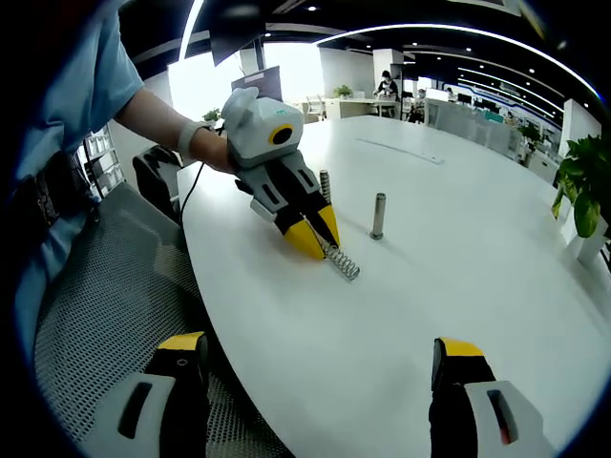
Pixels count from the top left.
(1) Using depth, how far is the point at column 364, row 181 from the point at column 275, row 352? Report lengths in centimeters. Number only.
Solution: 32.4
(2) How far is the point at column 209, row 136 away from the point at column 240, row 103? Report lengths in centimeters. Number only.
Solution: 9.1
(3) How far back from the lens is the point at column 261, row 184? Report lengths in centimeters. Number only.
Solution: 20.4
